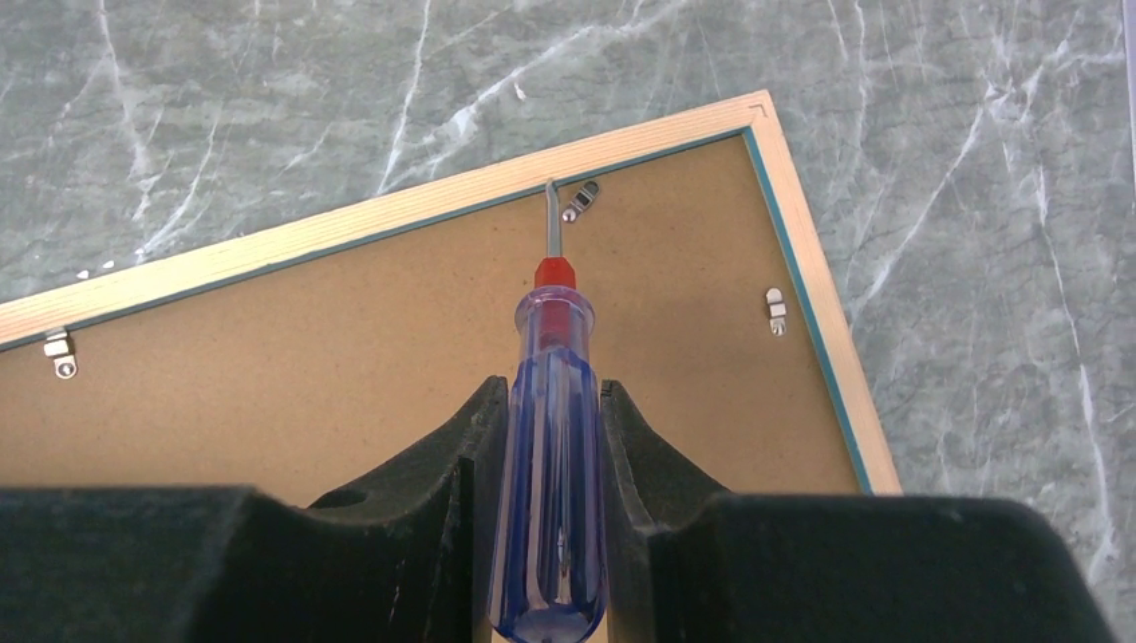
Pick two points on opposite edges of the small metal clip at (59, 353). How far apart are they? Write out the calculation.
True size ≈ 2.1 cm
Opposite edges: (55, 329), (64, 378)
Size in pixels = √((64 - 55)² + (378 - 329)²) = 50 px
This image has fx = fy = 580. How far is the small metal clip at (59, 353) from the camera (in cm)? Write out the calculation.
Depth = focal length · true size / size in pixels = 580 · 2.1 / 50 = 24.4 cm
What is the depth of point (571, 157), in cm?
27.5
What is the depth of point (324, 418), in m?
0.26
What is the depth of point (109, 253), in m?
0.25
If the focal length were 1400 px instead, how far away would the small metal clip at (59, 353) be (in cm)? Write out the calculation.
Depth = focal length · true size / size in pixels = 1400 · 2.1 / 50 = 58.8 cm
